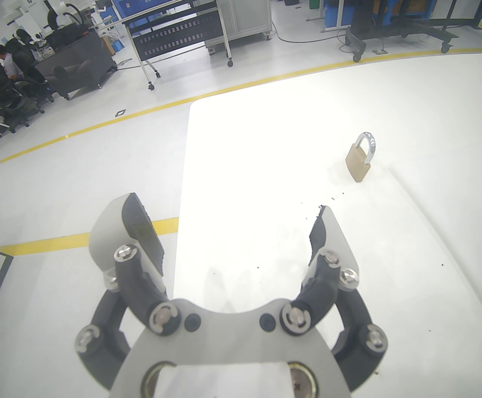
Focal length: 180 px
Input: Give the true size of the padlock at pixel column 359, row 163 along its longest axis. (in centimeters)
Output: 6.1 cm
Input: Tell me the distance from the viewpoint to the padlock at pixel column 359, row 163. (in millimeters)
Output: 235 mm
